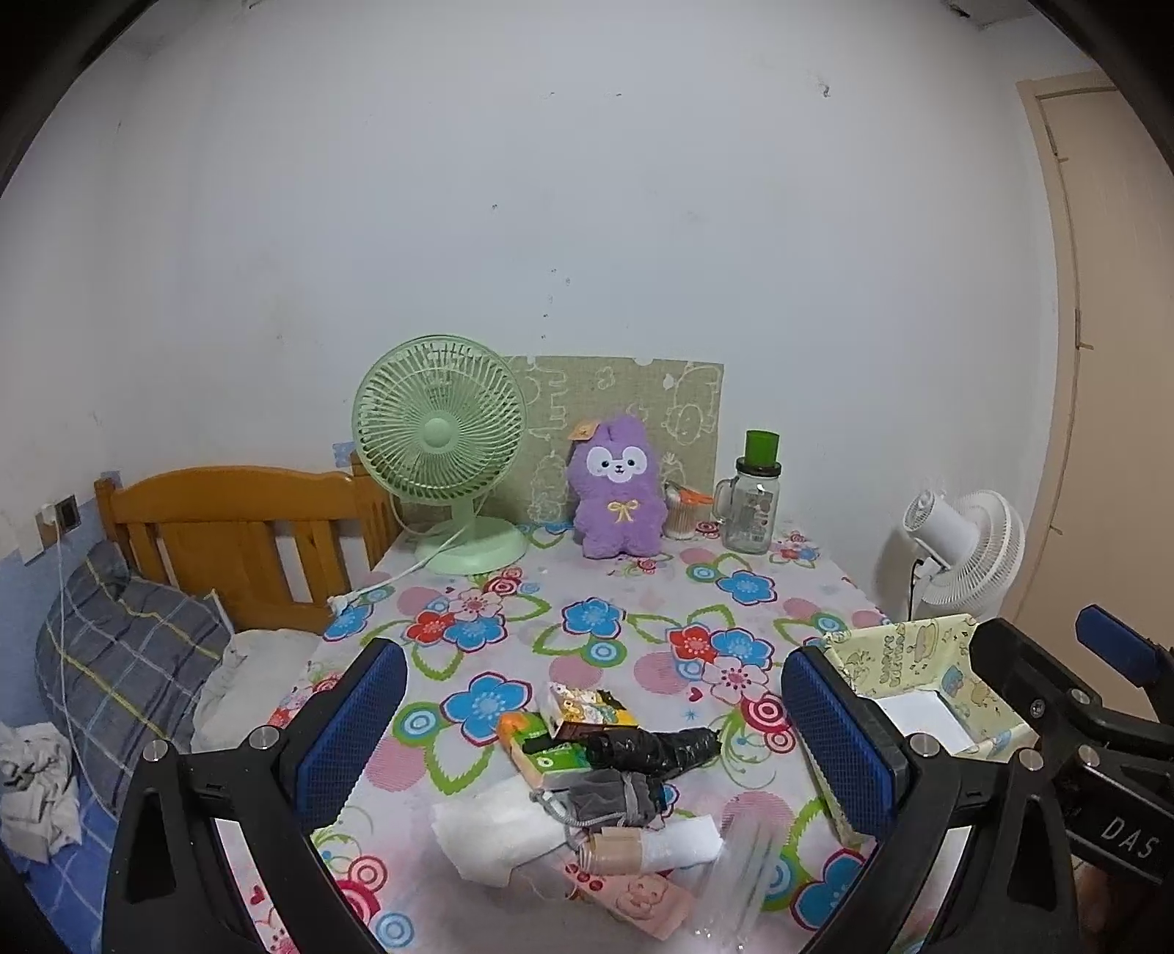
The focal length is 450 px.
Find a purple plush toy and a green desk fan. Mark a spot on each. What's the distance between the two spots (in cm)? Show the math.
Purple plush toy: pixel (621, 511), depth ≈ 65.9 cm
Green desk fan: pixel (438, 422), depth ≈ 49.3 cm
Offset in the image plane ≈ 24.3 cm
Depth offset = 65.9 - 49.3 = 16.6 cm
Distance = √(offset in the image plane² + depth offset²) = √(24.3² + 16.6²) = 29.4 cm
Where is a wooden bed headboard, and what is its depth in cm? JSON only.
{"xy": [213, 518], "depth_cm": 70.2}
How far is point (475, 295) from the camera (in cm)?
65.4
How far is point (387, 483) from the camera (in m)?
0.539
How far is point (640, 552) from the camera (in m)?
0.673
